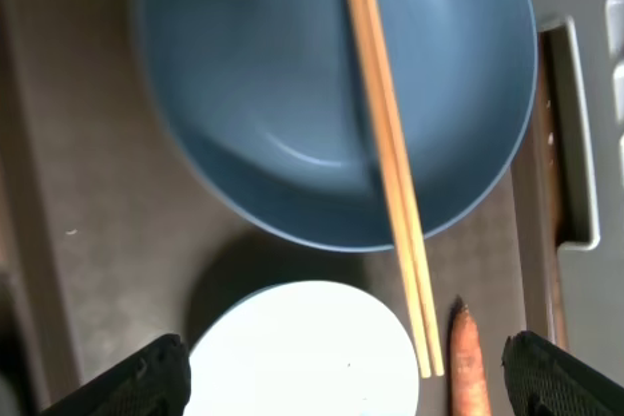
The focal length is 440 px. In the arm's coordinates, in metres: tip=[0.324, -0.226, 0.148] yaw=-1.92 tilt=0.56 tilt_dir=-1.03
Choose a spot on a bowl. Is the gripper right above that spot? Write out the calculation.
Bowl: at (243, 32)
Where the gripper would land: (240, 255)
Gap right in the image ≈ 0.001 m
Gap up in the image ≈ 0.118 m
Image right, in the arm's axes = (cos(yaw), sin(yaw)) = (cos(-1.92), sin(-1.92)) = (-0.342, -0.940)
Image up, in the arm's axes = (-sin(yaw), cos(yaw)) = (0.940, -0.342)
Move = gap right · image right + gap up · image up = 0.001 · (-0.342, -0.940) + 0.118 · (0.940, -0.342) = (0.111, -0.041) m
Goal = tip + move = (0.324, -0.226) + (0.111, -0.041) = (0.435, -0.267) m
Distance to move = √(0.111² + (-0.041)²) = 0.118 m
Lined up (within 0.02 m)? 0.118 ≥ 0.02, so no
